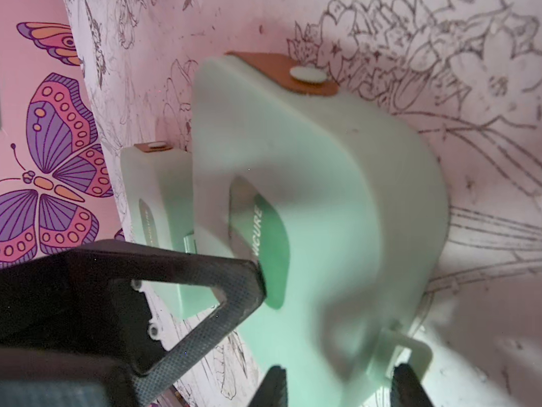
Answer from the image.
Depth check: is the closed mint-green rounded-square plastic case at 323,219 in front of the spot at pixel 293,302 from the camera's point of view?
Answer:
yep
Order the spot at pixel 400,406 and the spot at pixel 290,396 by distance to the camera: which is closest?
Answer:
The spot at pixel 400,406 is closer.
Of the spot at pixel 238,113 and the spot at pixel 528,165, which has the smaller depth?
Answer:
Looks like the spot at pixel 528,165.
What's the depth of the spot at pixel 100,160 in this frame? In cm, please.
Answer:
Approximately 61.5 cm.
Estimate the camera's range to the spot at pixel 227,0. In cm, please.
Answer:
It's roughly 16.1 cm from the lens.
